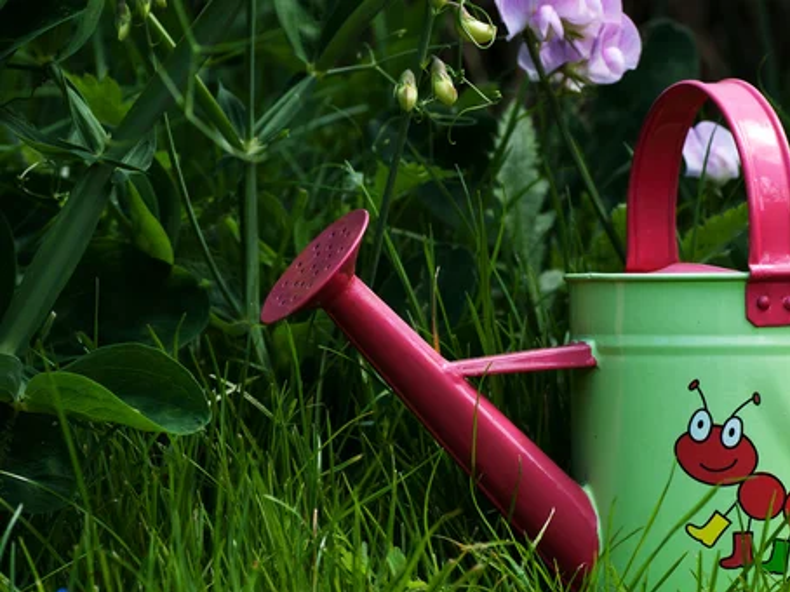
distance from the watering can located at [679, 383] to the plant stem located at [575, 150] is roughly 15 centimeters
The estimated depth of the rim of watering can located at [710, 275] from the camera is 75 centimeters.
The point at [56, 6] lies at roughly 76 centimeters from the camera.
